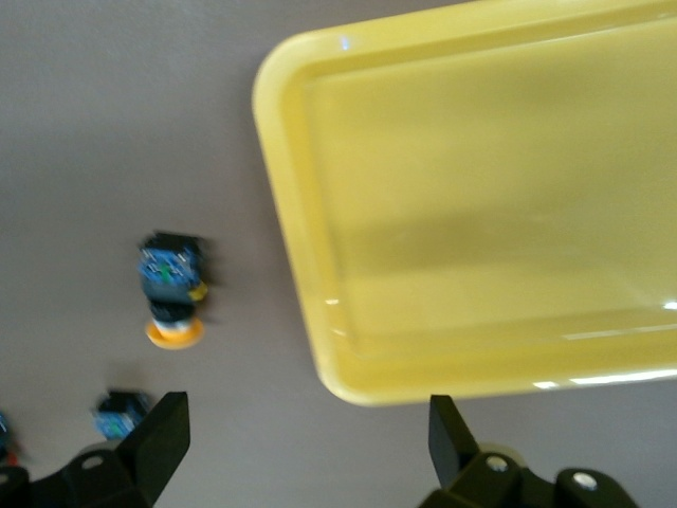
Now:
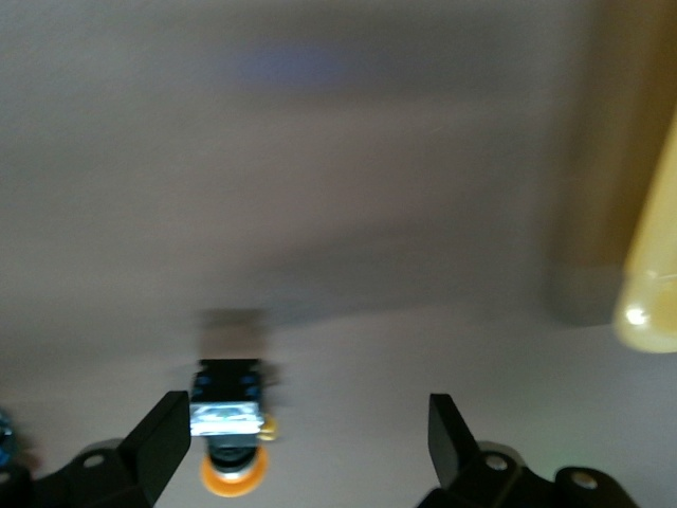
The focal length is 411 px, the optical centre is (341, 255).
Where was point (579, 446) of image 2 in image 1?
[375, 473]
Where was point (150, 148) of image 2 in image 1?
[67, 284]
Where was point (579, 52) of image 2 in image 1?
[265, 247]
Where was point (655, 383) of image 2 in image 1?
[409, 430]
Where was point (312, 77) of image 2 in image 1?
[137, 257]
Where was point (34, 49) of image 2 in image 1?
[14, 245]
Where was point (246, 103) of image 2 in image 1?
[109, 266]
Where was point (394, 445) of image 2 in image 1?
[240, 458]
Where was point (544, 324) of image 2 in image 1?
[309, 384]
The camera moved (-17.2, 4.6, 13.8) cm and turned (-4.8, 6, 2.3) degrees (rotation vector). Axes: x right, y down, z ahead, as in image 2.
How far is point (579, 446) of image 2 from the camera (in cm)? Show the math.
In image 1: (375, 473)
Lens distortion: small
Without the rotation = (375, 473) rotated by (4.8, -6, -2.3) degrees = (339, 429)
Parallax in x = 339 - 579 = -240 px
Pixels from centre = 339 - 341 = -2 px
Depth = (focal length × move right - pixels from centre × move ahead) / parallax = (411 × (-17.2) - (-2) × 13.8) / (-240) = (-7069.2 - (-27.6)) / (-240) = -7041.6 / (-240) = 29.3 cm
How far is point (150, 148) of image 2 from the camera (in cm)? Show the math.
In image 1: (67, 284)
Lens distortion: small
Without the rotation = (67, 284) rotated by (4.8, -6, -2.3) degrees = (2, 263)
Parallax in x = 2 - 150 = -148 px
Pixels from centre = 2 - 341 = -339 px
Depth = (focal length × move right - pixels from centre × move ahead) / parallax = (411 × (-17.2) - (-339) × 13.8) / (-148) = (-7069.2 - (-4678.2)) / (-148) = -2391 / (-148) = 16.2 cm
